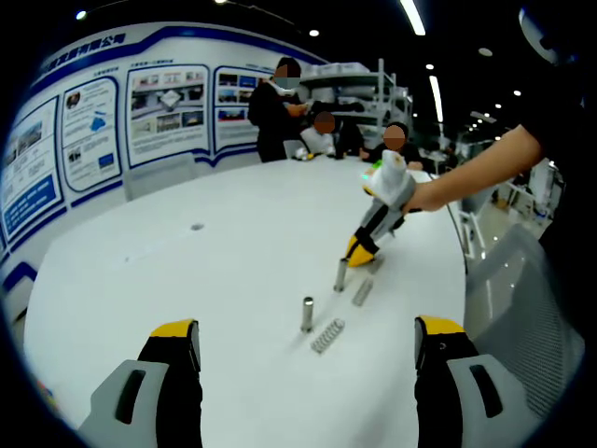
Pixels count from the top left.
How much distance separates the camera from the surface at (244, 63)?
Answer:
174.3 cm.
Estimate, in the real 3D scene, the distance from the surface at (241, 151) to the surface at (368, 119).
Answer:
164.4 cm.
What's the distance from my viewpoint to the surface at (368, 119)?
Answer:
205.2 cm.
Please tell me the depth of the surface at (303, 258) as seen from the camera.
Answer:
36.9 cm.
Let me know the depth of the surface at (249, 318).
Answer:
24.3 cm.
quick check: the surface at (241, 151) or the surface at (317, 352) closer to cam?
Answer:
The surface at (317, 352).
Straight-line distance, the surface at (317, 352) to the surface at (244, 63)?
Answer:
279.9 cm.
i need the depth for the surface at (403, 201)
Answer:
27.0 cm.
